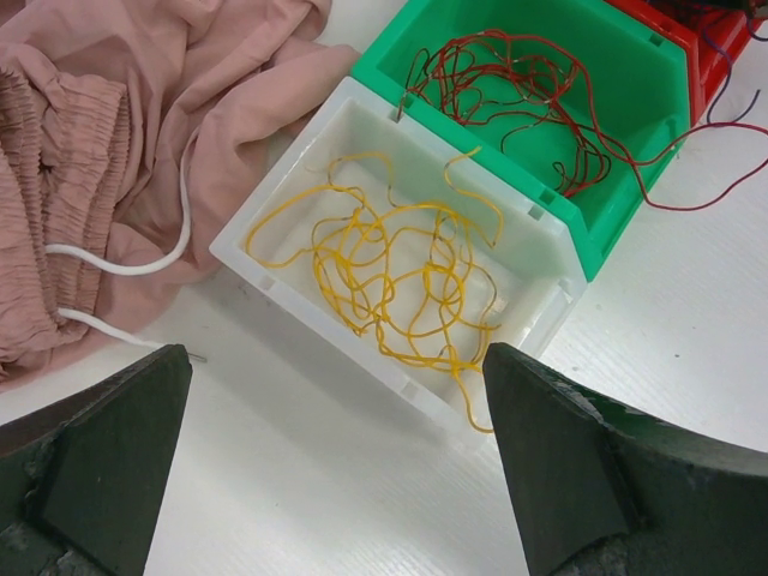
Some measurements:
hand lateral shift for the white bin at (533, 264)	Right by 4.6 inches
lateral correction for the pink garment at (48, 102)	Left
